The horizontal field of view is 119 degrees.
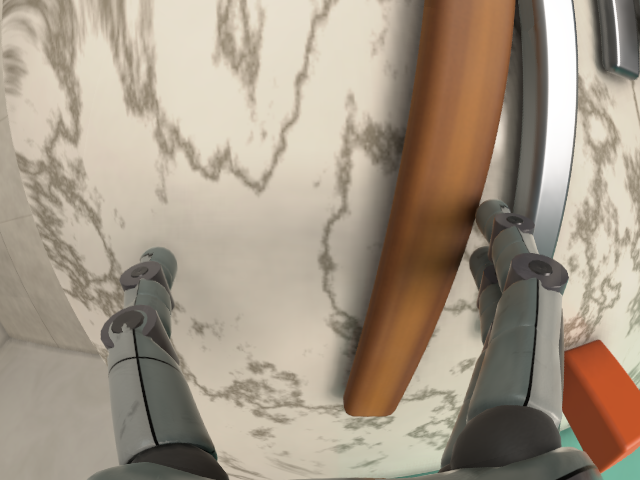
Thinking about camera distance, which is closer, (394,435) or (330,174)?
(330,174)

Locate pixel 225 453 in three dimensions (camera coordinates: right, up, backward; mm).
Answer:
(-107, -242, -279)

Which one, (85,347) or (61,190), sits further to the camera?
(85,347)

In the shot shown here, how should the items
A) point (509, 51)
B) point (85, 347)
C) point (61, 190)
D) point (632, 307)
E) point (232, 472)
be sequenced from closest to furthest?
point (509, 51), point (61, 190), point (632, 307), point (232, 472), point (85, 347)

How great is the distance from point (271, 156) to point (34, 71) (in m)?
0.167

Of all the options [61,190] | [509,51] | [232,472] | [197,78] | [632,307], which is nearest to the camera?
[509,51]

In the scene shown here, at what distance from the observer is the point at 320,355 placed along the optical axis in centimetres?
19.9

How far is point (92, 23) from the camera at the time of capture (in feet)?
0.337

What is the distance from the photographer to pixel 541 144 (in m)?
0.117

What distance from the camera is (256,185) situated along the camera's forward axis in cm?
14.7

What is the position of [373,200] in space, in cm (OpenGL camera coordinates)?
(2.7, 2.0, -15.0)

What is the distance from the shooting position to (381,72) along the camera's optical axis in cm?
12.3

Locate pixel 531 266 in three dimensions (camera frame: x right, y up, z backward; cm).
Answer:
(5.6, -0.7, -6.8)

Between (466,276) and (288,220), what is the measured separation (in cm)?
11.0

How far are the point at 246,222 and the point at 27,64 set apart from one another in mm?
182

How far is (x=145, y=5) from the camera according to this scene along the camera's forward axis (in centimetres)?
10.3

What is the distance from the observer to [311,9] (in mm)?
110

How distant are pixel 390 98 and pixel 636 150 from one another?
0.194m

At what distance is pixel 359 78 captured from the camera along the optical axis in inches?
4.89

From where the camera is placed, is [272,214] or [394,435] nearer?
[272,214]

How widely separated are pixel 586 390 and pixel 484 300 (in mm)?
206

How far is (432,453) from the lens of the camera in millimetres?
284

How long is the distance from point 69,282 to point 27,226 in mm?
1737
